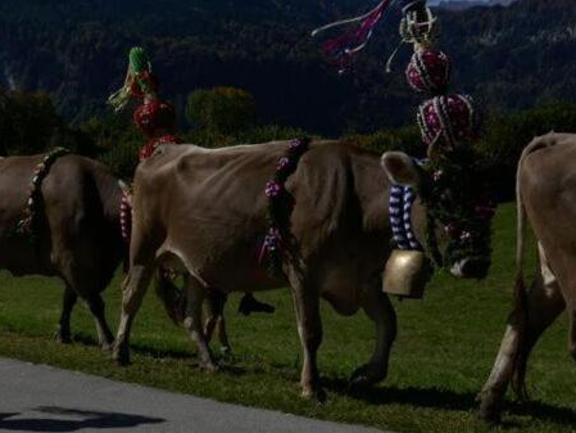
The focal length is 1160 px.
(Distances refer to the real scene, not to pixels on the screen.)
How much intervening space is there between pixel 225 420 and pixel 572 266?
269cm

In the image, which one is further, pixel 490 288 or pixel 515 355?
pixel 490 288

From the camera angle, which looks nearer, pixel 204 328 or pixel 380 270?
pixel 380 270

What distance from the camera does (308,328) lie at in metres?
9.36

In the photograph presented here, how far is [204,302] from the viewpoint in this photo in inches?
487

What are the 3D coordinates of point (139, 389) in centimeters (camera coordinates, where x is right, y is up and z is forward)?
(-126, -146, 970)

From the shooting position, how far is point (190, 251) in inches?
415

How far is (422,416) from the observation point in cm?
834

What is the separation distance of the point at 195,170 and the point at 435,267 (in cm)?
290

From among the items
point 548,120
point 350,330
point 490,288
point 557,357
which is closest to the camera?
point 557,357

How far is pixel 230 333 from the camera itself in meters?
17.3

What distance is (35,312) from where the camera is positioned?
63.5ft

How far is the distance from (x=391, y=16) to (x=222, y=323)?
4928mm

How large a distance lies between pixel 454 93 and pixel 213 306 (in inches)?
205

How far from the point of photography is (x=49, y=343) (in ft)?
41.8

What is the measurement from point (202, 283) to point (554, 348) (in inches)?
281

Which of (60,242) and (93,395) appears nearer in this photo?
(93,395)

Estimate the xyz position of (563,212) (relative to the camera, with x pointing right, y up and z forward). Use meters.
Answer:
(1.74, 0.02, 7.42)

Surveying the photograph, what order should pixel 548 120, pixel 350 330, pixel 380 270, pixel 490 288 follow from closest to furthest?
pixel 380 270 < pixel 350 330 < pixel 490 288 < pixel 548 120

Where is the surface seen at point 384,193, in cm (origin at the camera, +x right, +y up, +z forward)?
(77, 18, 928)

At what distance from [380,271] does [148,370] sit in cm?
249

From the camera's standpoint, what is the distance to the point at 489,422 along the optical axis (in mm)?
8016

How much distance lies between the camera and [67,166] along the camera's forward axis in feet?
42.9
